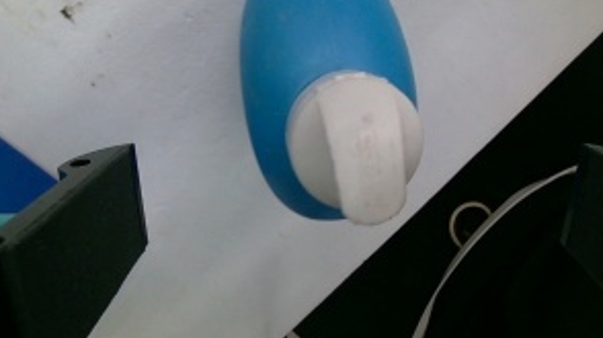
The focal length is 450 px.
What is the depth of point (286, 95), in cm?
11.8
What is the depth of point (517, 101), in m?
0.318
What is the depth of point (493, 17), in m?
0.297
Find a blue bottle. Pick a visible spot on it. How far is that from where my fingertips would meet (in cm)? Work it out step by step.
Where the fingertips would meet: at (352, 181), depth ≈ 11.4 cm
Blue bottle: at (327, 74), depth ≈ 11.4 cm
Forward = object depth − fingertip depth = 11.4 − 11.4 = 0.0 cm
Right of the fingertips ≈ -0.6 cm
Down from the fingertips ≈ -2.7 cm
Distance = √(forward² + right² + down²) = √(0.0² + (-0.6)² + (-2.7)²) = 2.8 cm
